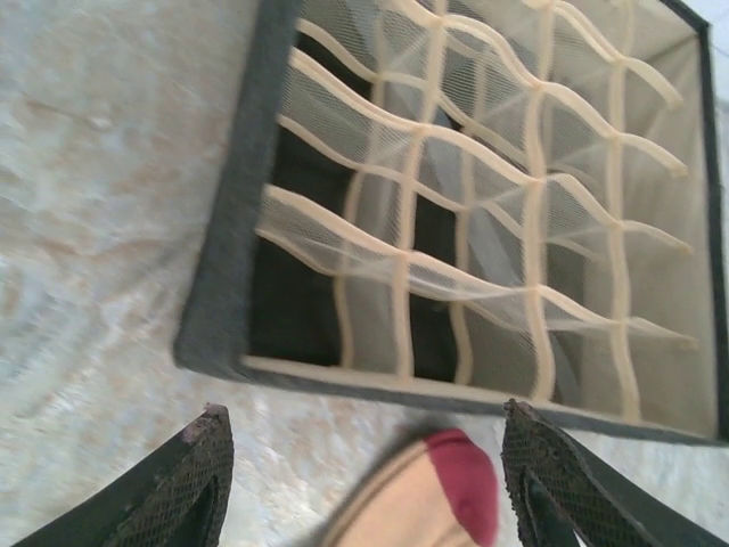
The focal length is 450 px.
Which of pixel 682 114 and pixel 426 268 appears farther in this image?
pixel 682 114

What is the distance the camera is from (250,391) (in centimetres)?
23.7

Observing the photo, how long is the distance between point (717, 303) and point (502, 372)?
163 millimetres

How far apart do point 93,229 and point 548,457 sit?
219 millimetres

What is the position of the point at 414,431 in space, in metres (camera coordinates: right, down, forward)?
(0.032, 0.099, 0.283)

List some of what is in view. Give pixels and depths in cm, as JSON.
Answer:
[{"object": "organizer box", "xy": [229, 286], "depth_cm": 14.8}]

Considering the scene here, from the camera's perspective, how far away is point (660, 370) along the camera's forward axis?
30.4 centimetres

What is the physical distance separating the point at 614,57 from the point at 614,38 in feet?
0.093

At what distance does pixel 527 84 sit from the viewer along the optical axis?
0.896 ft

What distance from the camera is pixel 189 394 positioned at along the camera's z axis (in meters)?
0.222

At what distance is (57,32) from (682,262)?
0.415 metres

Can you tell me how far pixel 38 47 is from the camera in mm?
213

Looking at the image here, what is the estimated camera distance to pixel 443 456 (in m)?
0.269

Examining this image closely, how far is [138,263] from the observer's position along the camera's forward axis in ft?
0.722

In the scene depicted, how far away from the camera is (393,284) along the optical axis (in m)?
0.209

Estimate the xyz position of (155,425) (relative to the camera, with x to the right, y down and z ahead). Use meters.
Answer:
(-0.100, 0.072, 0.213)

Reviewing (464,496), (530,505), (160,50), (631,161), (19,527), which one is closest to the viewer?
(530,505)

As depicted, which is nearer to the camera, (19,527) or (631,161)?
(19,527)
